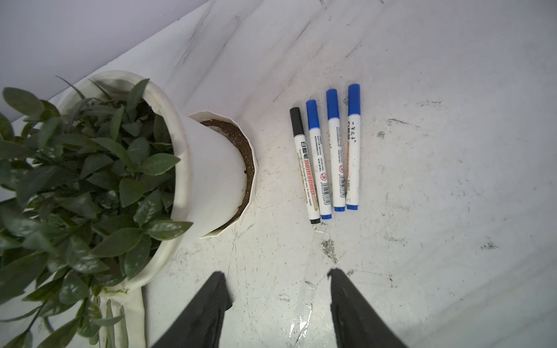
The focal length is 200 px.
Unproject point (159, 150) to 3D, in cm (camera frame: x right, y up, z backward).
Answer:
(-8.1, 1.2, -13.8)

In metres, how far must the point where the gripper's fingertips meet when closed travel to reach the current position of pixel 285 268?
0.172

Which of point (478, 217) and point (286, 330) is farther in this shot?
point (286, 330)

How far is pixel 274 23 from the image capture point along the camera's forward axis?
273mm

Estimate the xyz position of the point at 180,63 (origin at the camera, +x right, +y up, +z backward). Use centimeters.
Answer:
(-15.4, 16.0, -31.7)

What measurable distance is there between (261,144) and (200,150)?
113mm

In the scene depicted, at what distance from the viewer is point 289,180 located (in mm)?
255

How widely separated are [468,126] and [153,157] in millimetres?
293

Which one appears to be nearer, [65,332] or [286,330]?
[65,332]

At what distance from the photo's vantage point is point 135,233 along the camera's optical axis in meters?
0.117

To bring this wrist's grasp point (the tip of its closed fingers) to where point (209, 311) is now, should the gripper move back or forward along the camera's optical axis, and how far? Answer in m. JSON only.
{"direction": "back", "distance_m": 0.020}

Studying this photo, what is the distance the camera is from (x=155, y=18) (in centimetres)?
32.9

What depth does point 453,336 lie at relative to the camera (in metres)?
0.197

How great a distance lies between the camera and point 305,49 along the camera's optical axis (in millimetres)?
259

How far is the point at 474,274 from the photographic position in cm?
19.5

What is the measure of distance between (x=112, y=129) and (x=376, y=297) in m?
0.288

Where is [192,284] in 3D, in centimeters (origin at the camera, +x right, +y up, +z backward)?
(-12.1, -16.1, -28.8)

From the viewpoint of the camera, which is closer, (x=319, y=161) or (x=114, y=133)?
(x=114, y=133)

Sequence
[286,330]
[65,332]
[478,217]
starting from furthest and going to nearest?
[286,330] > [478,217] > [65,332]

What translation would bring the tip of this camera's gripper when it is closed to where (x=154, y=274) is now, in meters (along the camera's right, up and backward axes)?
(-0.083, -0.020, -0.043)

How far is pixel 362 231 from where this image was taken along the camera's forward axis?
0.745ft

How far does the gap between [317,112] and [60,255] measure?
0.249m

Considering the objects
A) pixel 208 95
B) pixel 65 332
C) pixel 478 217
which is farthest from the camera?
pixel 208 95

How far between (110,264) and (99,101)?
0.389 feet

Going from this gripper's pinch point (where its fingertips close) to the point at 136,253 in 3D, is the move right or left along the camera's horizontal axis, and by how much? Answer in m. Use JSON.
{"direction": "left", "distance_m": 0.086}

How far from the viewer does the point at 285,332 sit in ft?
0.806

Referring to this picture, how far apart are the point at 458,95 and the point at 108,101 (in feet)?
1.097
